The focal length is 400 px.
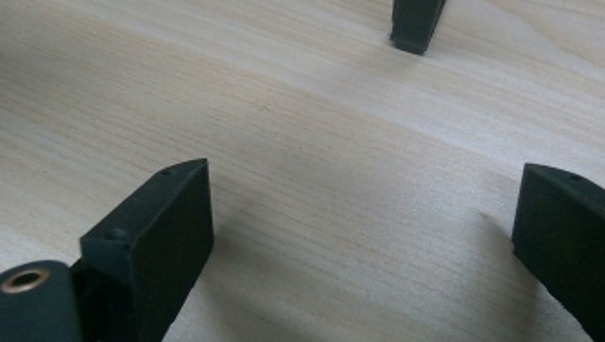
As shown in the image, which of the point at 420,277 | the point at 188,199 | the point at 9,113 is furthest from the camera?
the point at 9,113

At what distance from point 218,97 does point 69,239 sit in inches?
2.84

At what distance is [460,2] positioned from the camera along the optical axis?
7.14 inches

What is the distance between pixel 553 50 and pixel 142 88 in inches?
7.03

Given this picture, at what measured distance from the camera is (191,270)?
90mm

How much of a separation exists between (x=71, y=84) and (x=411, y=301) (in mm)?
155

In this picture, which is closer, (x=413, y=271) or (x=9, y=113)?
(x=413, y=271)

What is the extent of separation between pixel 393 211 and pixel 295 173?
3.7 cm

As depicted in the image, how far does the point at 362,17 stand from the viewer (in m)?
0.179

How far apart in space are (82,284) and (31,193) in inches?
3.90

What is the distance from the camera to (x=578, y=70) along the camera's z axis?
0.162 metres

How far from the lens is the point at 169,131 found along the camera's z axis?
153 mm

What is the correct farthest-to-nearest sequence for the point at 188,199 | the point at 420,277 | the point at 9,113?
the point at 9,113, the point at 420,277, the point at 188,199

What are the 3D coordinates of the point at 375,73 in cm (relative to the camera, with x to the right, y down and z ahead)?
(3.1, -4.1, 16.4)

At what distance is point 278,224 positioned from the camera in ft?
0.442

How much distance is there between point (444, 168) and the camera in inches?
5.62

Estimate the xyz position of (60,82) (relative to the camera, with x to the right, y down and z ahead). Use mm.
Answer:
(-99, -37, 166)

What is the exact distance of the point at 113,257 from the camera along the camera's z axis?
2.54 inches

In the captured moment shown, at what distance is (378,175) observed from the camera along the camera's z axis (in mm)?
143

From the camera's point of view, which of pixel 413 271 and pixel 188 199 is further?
pixel 413 271

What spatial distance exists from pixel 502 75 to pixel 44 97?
189mm

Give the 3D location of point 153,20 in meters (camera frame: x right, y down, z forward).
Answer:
(-0.067, -0.068, 0.181)

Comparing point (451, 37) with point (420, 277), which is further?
point (451, 37)
